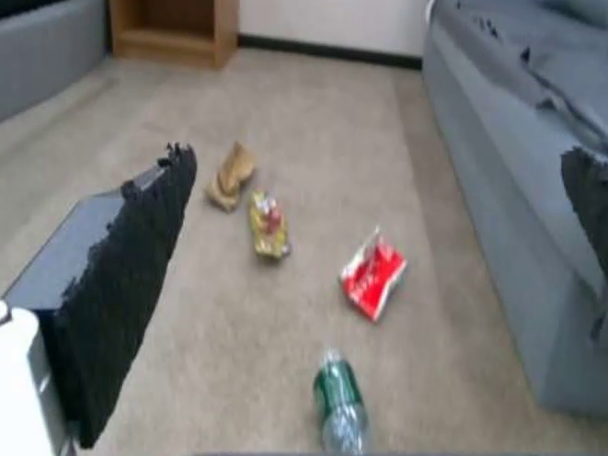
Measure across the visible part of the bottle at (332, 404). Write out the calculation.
Physical size ≈ 5.9 cm
Edges: (316, 407), (362, 400)
Size in the image = sqrt((362 - 316)^2 + (407 - 400)^2) = 47 px
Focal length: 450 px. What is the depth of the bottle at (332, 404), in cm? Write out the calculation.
Depth = focal length * physical size / size in the image = 450 * 5.9 / 47 = 56.5 cm
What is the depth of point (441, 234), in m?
0.99
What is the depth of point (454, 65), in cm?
121.7
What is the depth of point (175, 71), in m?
1.65
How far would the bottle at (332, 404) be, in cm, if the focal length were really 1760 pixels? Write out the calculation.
Depth = focal length * physical size / size in the image = 1760 * 5.9 / 47 = 220.9 cm
